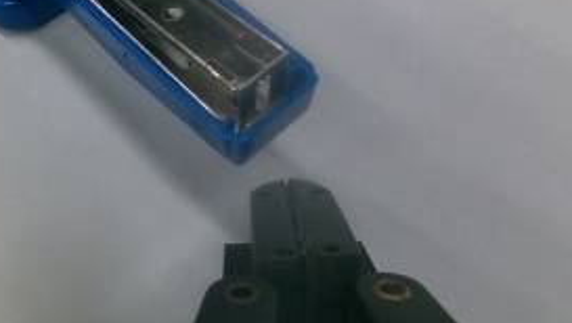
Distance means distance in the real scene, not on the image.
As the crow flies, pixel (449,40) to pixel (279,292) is 10.3 centimetres.
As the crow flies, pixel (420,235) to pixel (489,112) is 4.4 centimetres.
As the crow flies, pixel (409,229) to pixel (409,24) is 6.5 centimetres.
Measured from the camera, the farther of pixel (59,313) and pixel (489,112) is pixel (489,112).
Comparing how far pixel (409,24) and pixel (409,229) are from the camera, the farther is pixel (409,24).
